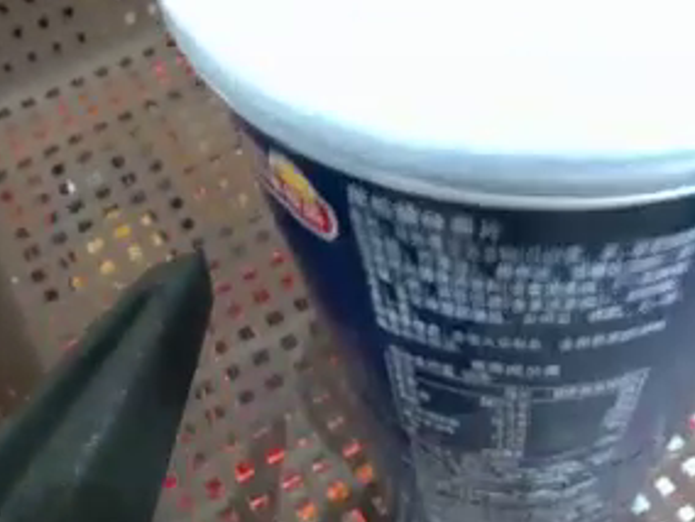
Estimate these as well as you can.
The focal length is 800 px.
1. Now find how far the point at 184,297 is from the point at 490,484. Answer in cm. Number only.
5.0
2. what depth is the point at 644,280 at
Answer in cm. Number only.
6.6
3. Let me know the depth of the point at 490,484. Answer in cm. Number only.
11.1
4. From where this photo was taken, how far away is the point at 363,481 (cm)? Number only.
25.9
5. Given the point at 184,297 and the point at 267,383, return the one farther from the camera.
point at 267,383
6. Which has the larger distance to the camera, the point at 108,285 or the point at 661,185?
point at 108,285
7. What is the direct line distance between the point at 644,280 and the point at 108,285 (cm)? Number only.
27.2
